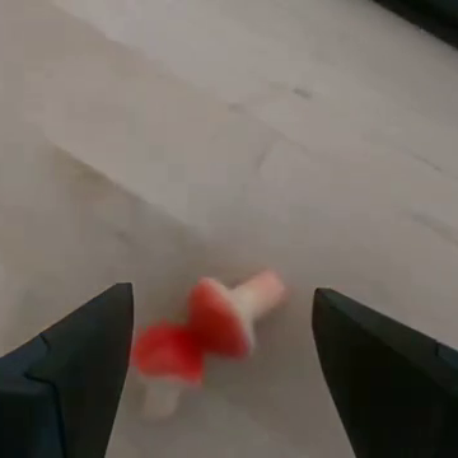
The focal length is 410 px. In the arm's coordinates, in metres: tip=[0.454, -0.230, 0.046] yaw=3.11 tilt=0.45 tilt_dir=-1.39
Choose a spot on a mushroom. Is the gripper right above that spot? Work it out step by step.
Mushroom: pixel (228, 311)
Spot straight below the gripper: (228, 293)
Error right in the picture ~ 0.000 m
Error up in the picture ~ -0.005 m
Picture right, in the arm's axes = (cos(yaw), sin(yaw)) = (cos(3.11), sin(3.11)) = (-1.000, 0.032)
Picture up, in the arm's axes = (-sin(yaw), cos(yaw)) = (-0.032, -1.000)
Move = error right * picture right + error up * picture up = 0.000 * (-1.000, 0.032) + (-0.005) * (-0.032, -1.000) = (0.000, 0.005) m
New position = tip + move = (0.454, -0.230) + (0.000, 0.005) = (0.454, -0.225) m
Distance to move = sqrt(0.000**2 + 0.005**2) = 0.005 m
Lined up (within 0.02 m)? 0.005 < 0.02, so yes
